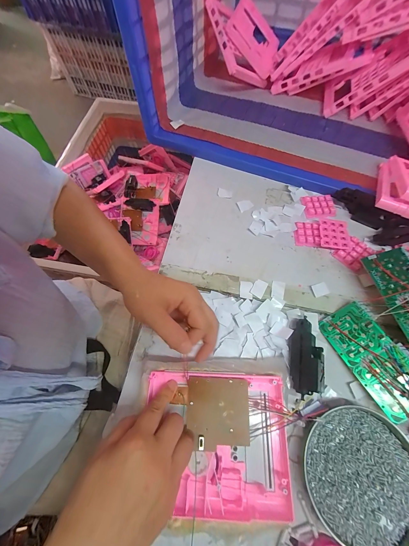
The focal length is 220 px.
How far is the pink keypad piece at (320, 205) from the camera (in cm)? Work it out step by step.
Opposite edges: (301, 204), (334, 203)
Physical size: about 6.3 cm
Size in pixels = sqrt((334 - 301)^2 + (204 - 203)^2) = 33 px
Distance = focal length * physical size / size in pixels = 220 * 6.3 / 33 = 42.0 cm
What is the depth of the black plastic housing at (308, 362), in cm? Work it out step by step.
Opposite edges: (305, 317), (307, 395)
Physical size: about 10.8 cm
Size in pixels = sqrt((307 - 305)^2 + (395 - 317)^2) = 78 px
Distance = focal length * physical size / size in pixels = 220 * 10.8 / 78 = 30.5 cm
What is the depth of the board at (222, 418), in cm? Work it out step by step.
Opposite edges: (213, 376), (213, 451)
Physical size: about 8.9 cm
Size in pixels = 451 - 376 = 75 px
Distance = focal length * physical size / size in pixels = 220 * 8.9 / 75 = 26.1 cm
